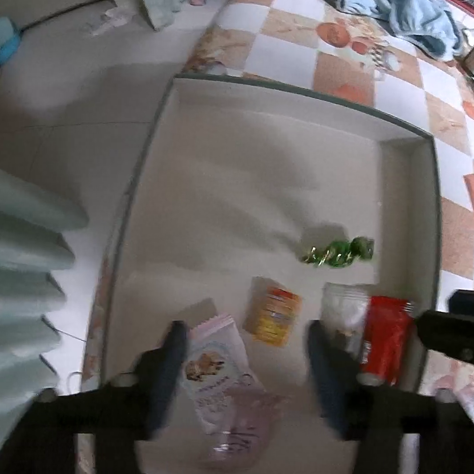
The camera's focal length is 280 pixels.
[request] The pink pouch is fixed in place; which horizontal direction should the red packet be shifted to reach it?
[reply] left
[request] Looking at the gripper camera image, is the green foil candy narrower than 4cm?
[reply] yes
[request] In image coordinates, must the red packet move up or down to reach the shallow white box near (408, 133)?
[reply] up
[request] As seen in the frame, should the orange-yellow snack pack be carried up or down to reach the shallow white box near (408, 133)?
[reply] up
